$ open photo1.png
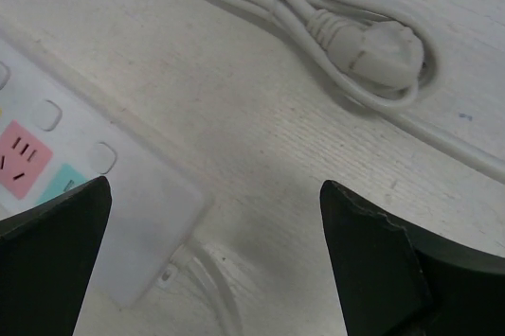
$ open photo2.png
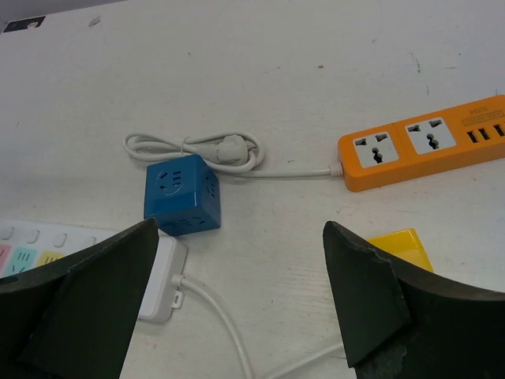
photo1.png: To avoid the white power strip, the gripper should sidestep right.
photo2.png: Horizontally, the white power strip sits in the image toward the left.
